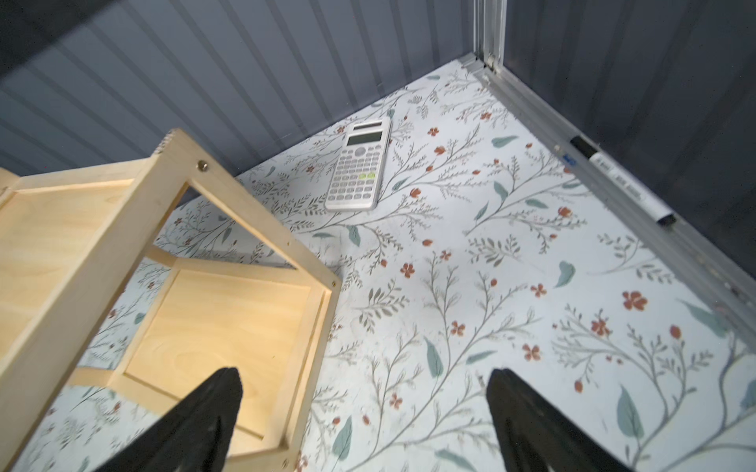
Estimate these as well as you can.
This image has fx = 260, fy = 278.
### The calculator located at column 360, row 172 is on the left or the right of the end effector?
left

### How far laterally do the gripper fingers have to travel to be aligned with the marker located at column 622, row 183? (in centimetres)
28.7 to the right

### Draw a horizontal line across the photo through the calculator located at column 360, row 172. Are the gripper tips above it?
no

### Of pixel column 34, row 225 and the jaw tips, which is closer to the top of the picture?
pixel column 34, row 225

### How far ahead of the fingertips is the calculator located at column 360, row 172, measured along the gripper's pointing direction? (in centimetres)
33.3

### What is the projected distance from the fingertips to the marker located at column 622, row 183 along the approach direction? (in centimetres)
22.9

